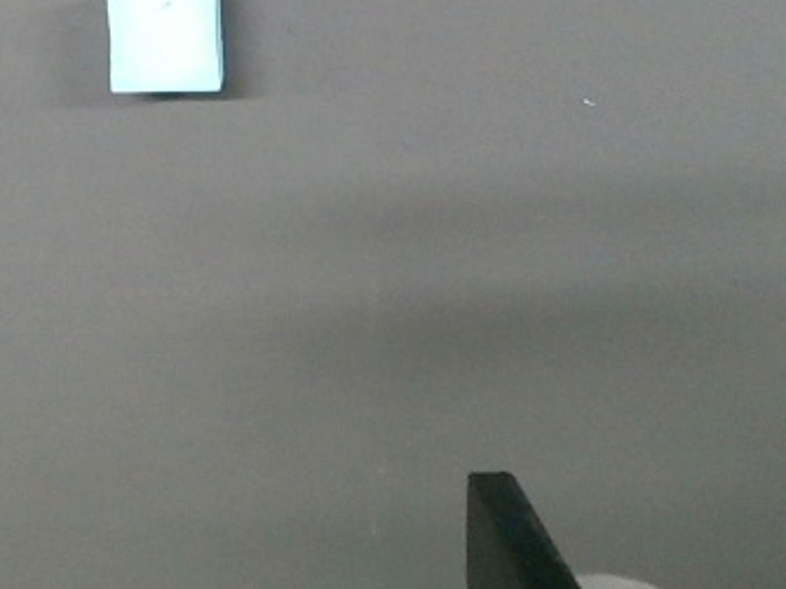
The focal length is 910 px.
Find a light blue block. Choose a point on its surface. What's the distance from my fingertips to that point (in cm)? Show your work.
Where the fingertips would meet: pixel (206, 534), depth ≈ 16.4 cm
Light blue block: pixel (165, 26), depth ≈ 50.2 cm
Forward = object depth - fingertip depth = 50.2 - 16.4 = 33.8 cm
Right of the fingertips ≈ -4.3 cm
Down from the fingertips ≈ -15.3 cm
Total distance = √(forward² + right² + down²) = √(33.8² + (-4.3)² + (-15.3)²) = 37.3 cm
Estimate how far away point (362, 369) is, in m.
0.607
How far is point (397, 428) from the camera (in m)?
0.617
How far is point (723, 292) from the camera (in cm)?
59.8
